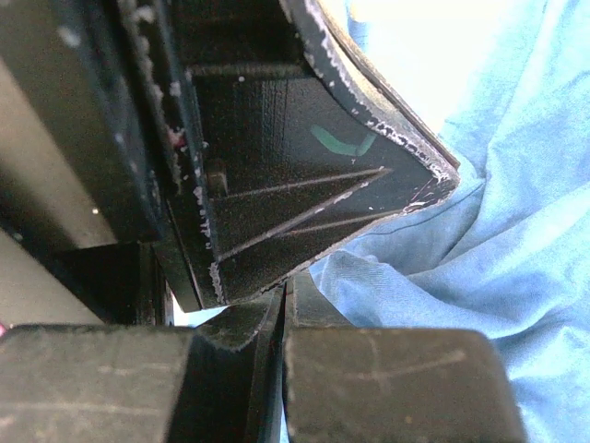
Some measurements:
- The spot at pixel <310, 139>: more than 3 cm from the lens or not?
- Yes.
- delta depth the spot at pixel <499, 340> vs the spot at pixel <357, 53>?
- Approximately 10.4 cm.
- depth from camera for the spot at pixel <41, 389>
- Approximately 3.1 cm.
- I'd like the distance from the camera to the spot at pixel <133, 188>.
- Approximately 4.0 cm.
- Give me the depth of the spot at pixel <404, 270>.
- Approximately 20.6 cm.
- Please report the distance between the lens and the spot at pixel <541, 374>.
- Approximately 19.6 cm.
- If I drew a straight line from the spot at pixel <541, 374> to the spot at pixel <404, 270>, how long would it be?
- Approximately 9.2 cm.
